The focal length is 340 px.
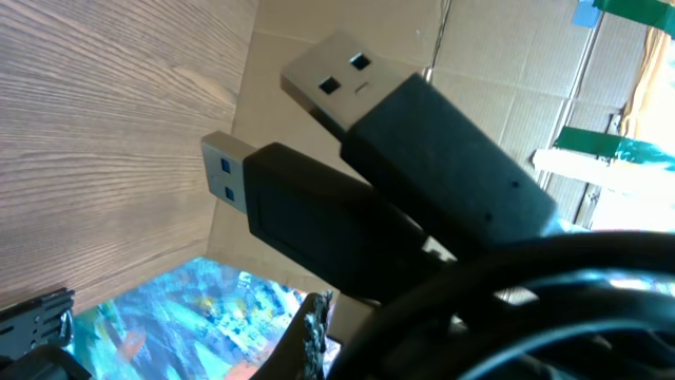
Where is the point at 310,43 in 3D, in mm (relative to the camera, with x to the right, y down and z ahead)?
(-67, -351, 820)

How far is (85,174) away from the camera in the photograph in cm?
49.0

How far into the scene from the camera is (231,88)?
0.81 meters

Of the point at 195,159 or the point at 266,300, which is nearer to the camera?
the point at 195,159

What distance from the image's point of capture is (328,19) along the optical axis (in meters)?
0.81

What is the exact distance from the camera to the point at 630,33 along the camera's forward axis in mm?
715

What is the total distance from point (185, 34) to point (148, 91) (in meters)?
0.13

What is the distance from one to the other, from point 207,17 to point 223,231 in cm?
50.2

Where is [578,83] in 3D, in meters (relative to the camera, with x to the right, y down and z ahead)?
(0.522, -0.231, 0.739)

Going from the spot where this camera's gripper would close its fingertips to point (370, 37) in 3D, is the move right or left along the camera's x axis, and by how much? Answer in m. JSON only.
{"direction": "right", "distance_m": 0.076}

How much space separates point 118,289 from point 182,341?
0.42 m

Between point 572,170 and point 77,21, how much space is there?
36.09 inches

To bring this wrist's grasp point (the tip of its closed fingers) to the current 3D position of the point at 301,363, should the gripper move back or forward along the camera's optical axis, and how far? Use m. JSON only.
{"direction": "back", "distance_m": 0.037}

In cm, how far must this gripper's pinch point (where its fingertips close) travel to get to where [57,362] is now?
40.1

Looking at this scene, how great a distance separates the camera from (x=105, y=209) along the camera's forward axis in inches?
21.36

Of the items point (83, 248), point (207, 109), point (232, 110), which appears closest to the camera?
point (83, 248)

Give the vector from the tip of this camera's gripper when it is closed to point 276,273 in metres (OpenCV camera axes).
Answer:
(-0.158, 0.181, 0.788)

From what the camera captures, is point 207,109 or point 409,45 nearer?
point 207,109

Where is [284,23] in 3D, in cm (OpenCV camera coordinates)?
(-13.2, -40.3, 82.7)

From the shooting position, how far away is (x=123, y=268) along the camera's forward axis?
618mm

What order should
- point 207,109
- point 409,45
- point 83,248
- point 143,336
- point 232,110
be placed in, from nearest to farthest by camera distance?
point 83,248
point 207,109
point 409,45
point 232,110
point 143,336

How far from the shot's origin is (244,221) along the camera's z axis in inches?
34.71

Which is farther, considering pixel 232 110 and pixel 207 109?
pixel 232 110

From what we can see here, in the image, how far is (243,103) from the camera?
2.808ft

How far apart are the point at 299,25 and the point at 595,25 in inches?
25.75

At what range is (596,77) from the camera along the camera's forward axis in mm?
731

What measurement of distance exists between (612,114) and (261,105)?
2.592ft
